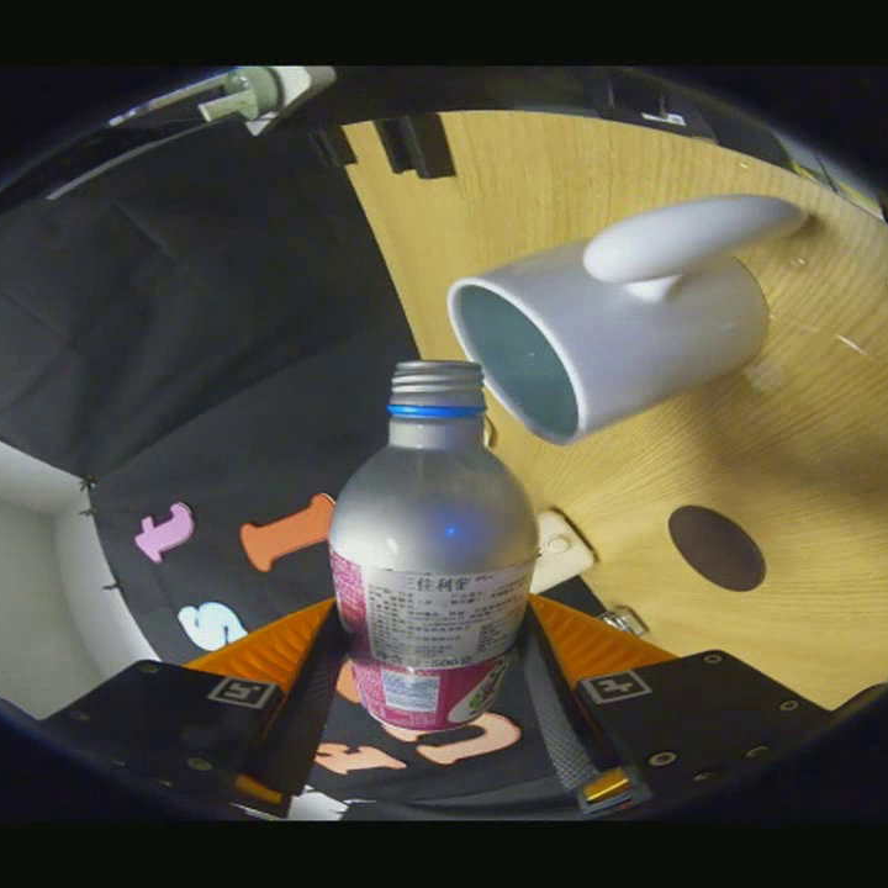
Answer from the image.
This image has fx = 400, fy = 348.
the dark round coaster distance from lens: 8.2 inches
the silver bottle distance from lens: 3.8 inches
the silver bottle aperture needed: 2.3 inches
